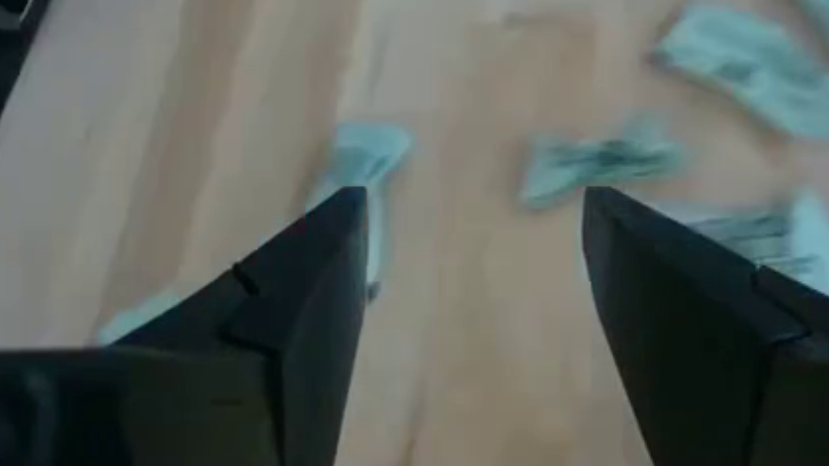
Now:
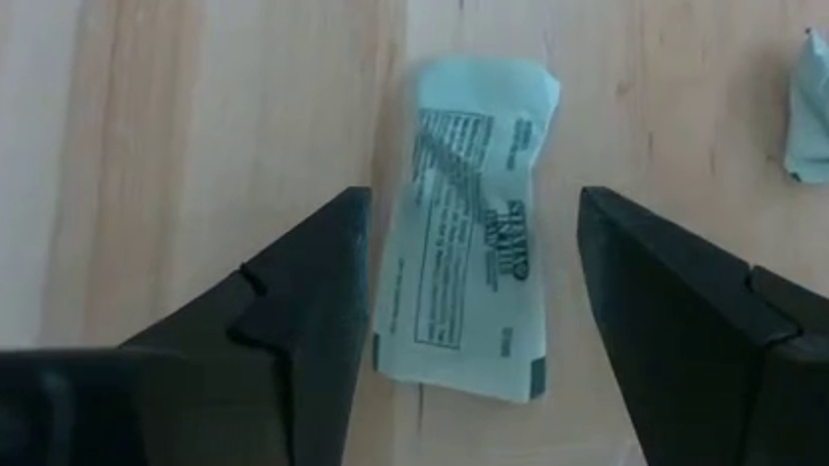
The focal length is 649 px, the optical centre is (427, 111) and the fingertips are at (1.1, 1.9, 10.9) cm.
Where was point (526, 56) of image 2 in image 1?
[396, 124]
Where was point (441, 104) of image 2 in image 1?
[345, 143]
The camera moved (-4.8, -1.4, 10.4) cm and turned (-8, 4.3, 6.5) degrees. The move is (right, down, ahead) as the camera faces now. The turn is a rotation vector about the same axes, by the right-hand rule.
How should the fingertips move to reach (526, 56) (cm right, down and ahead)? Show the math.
Same point in image 1: (396, 124)
Lens distortion: small
Without the rotation = (396, 124) rotated by (8, -4.3, -6.5) degrees = (343, 39)
Disparity in x = 343 − 526 = -183 px
Pixels from centre = 343 − 427 = -84 px
Depth = (focal length × move right − pixels from centre × move ahead) / disparity = (649 × (-4.8) − (-84) × 10.4) / (-183) = (-3115.2 − (-873.6)) / (-183) = -2241.6 / (-183) = 12.2 cm
Right of the camera = (x − centre x) × depth / focal length = (526 − 427) × 12.2 / 649 = 1.9 cm
Down from the camera = (y − centre y) × depth / focal length = (56 − 111) × 12.2 / 649 = -1.0 cm
Offset = (right, down, depth) − fingertips = (1.9, -1.0, 12.2) − (1.1, 1.9, 10.9) = (0.8, -2.9, 1.3) cm
Between the fingers? no
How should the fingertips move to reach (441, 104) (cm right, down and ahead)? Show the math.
Same point in image 1: (345, 143)
Lens distortion: small
Without the rotation = (345, 143) rotated by (8, -4.3, -6.5) degrees = (294, 64)
Disparity in x = 294 − 441 = -147 px
Pixels from centre = 294 − 427 = -133 px
Depth = (focal length × move right − pixels from centre × move ahead) / disparity = (649 × (-4.8) − (-133) × 10.4) / (-147) = (-3115.2 − (-1383.2)) / (-147) = -1732 / (-147) = 11.8 cm
Right of the camera = (x − centre x) × depth / focal length = (441 − 427) × 11.8 / 649 = 0.3 cm
Down from the camera = (y − centre y) × depth / focal length = (104 − 111) × 11.8 / 649 = -0.1 cm
Offset = (right, down, depth) − fingertips = (0.3, -0.1, 11.8) − (1.1, 1.9, 10.9) = (-0.8, -2.0, 0.9) cm
Between the fingers? no
